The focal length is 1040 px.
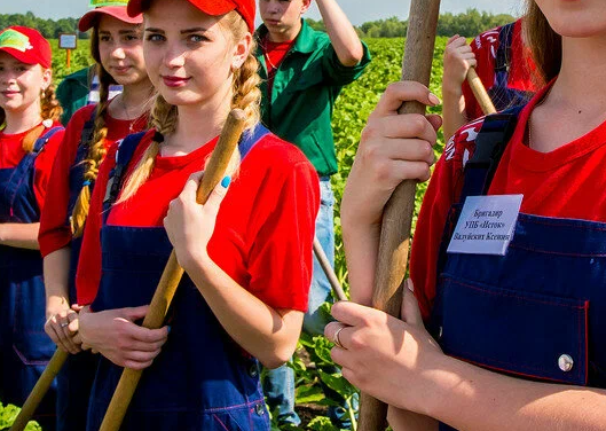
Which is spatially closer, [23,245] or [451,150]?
[451,150]

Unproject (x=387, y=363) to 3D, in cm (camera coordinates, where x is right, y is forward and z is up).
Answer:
(12, 151, -21)

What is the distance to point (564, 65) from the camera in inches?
62.3

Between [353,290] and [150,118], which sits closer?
[353,290]

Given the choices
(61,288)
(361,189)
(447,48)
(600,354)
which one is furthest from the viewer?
(61,288)

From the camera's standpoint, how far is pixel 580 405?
4.37 feet

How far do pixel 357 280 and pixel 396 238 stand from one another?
11cm

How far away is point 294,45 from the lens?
4.76 m

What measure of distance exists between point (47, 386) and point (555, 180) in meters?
2.32

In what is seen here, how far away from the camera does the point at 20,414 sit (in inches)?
130

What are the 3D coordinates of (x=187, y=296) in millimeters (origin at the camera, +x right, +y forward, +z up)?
(-284, 2565, -196)

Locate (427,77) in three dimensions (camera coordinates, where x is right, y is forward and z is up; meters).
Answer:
(0.20, 1.67, 0.22)

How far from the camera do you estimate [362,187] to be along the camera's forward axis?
5.39 feet

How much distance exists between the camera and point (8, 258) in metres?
4.17

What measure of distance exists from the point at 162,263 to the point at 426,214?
113cm

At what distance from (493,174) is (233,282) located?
0.98 meters

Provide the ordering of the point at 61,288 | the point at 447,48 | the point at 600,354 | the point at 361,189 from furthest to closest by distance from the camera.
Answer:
the point at 61,288 > the point at 447,48 > the point at 361,189 > the point at 600,354

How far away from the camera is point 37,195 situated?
13.8 feet

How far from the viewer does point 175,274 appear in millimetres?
2424

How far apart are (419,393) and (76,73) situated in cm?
443

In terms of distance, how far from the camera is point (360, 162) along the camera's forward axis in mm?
1659

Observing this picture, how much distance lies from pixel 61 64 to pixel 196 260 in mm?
36745
